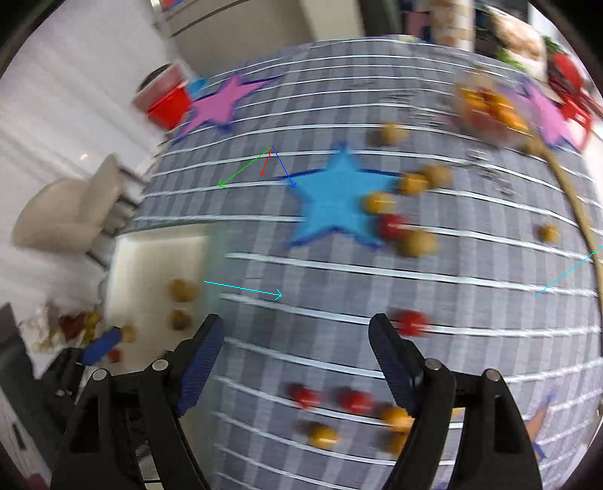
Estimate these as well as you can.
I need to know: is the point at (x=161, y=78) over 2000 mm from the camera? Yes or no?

No.

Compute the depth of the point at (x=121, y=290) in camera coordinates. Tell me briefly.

Roughly 284 mm.

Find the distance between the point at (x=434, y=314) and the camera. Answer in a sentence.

I'd say 163 mm.

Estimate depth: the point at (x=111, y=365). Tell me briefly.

Depth: 242 mm.

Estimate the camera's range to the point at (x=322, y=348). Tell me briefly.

Estimated at 186 mm.

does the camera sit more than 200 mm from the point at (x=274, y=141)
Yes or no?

Yes.

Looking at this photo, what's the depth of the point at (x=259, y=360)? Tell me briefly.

Depth: 199 mm.

